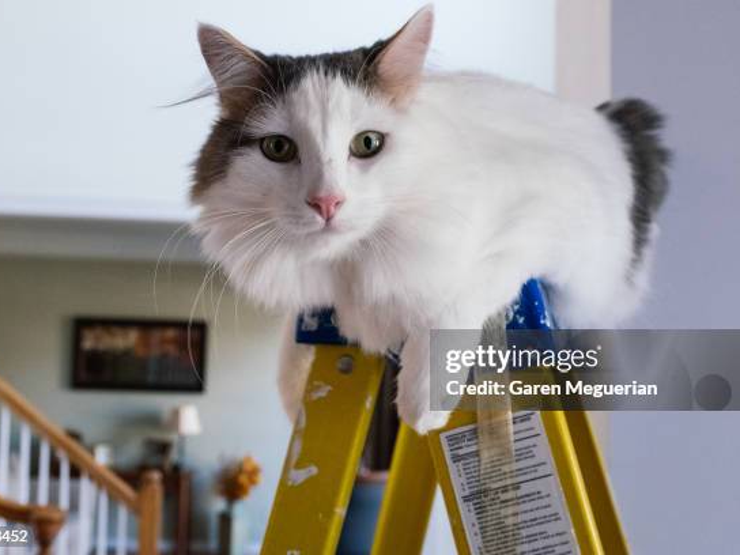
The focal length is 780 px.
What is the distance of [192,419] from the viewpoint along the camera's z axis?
4.66 metres

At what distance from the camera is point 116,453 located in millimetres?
4876

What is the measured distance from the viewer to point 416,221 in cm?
48

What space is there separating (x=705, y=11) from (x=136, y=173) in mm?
2409

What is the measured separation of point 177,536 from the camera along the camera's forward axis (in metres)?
4.66

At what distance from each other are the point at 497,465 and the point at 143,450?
477cm

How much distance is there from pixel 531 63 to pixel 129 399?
3996 millimetres

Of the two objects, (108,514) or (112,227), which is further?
(108,514)

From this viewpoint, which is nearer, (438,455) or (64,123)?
(438,455)

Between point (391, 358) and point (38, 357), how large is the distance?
15.8 feet

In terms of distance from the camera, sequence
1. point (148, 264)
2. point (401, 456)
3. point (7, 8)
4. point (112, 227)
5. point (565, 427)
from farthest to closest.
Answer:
point (148, 264) → point (112, 227) → point (7, 8) → point (401, 456) → point (565, 427)

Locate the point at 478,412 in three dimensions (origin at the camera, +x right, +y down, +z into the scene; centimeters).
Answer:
(7, 8, 49)

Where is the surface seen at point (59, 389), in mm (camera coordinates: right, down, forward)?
(-1955, 706, 4862)

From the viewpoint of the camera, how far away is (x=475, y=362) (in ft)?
1.58

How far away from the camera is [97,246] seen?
4245mm

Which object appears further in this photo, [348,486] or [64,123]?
[64,123]

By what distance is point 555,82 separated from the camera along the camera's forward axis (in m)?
0.87

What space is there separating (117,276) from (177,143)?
8.43 feet

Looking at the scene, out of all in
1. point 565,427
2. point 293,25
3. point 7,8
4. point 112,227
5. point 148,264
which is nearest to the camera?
point 565,427

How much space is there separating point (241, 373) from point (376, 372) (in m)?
4.48

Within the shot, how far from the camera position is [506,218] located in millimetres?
502

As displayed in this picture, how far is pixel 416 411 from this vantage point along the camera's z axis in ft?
1.51

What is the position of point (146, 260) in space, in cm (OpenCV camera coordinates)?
(-129, -10, 447)
